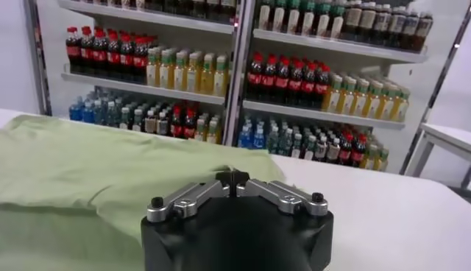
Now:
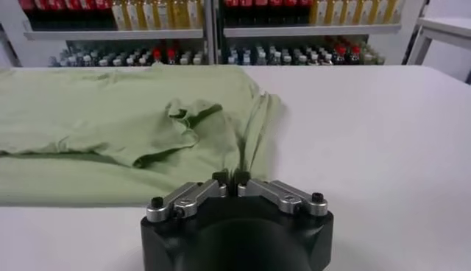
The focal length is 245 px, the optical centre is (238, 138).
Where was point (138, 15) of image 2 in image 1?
[168, 76]
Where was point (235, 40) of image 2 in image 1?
[252, 110]
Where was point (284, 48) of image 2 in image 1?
[295, 126]
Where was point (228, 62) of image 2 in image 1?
[242, 130]
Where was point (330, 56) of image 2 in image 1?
[338, 140]
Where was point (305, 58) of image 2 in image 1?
[314, 138]
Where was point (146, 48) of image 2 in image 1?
[167, 102]
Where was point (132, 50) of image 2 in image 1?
[153, 102]
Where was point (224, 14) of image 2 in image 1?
[246, 88]
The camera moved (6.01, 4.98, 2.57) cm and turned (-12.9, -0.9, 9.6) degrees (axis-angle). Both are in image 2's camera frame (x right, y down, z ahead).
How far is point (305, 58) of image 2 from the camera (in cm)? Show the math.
Match in image 1: (314, 138)
Lens distortion: small
Without the rotation = (314, 138) rotated by (12.9, 0.9, -9.6) degrees = (315, 68)
Shift in x = 315 − 305 = 10 px
Pixels from centre = 315 − 238 = 77 px
Depth = (focal length × move right − pixels from centre × move ahead) ÷ shift = (245 × 6.01 − 77 × 2.57) ÷ 10 = (1472.45 − 197.89) ÷ 10 = 1274.56 ÷ 10 = 127.5 cm
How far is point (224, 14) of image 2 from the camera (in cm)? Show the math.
Match in image 1: (246, 88)
Lens distortion: small
Without the rotation = (246, 88) rotated by (12.9, 0.9, -9.6) degrees = (237, 26)
Shift in x = 237 − 224 = 13 px
Pixels from centre = 237 − 238 = -1 px
Depth = (focal length × move right − pixels from centre × move ahead) ÷ shift = (245 × 6.01 − (-1) × 2.57) ÷ 13 = (1472.45 − (-2.57)) ÷ 13 = 1475.02 ÷ 13 = 113.5 cm
